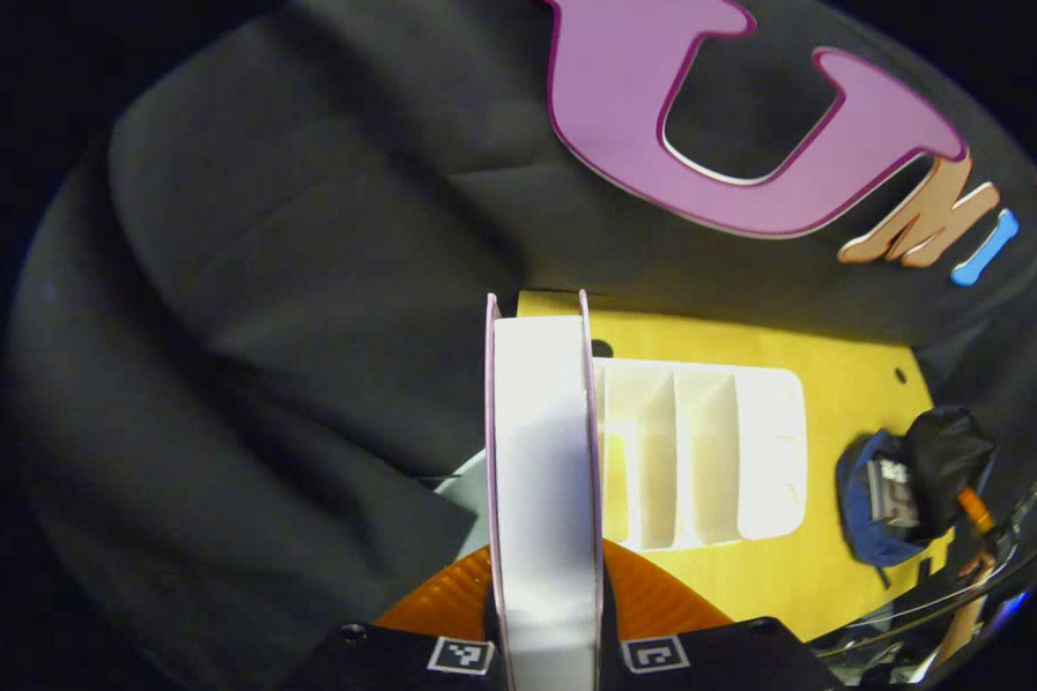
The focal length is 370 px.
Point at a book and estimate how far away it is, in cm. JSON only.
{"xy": [545, 496], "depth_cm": 11.2}
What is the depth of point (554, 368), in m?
0.124
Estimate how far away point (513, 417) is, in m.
0.120
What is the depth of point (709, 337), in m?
0.652
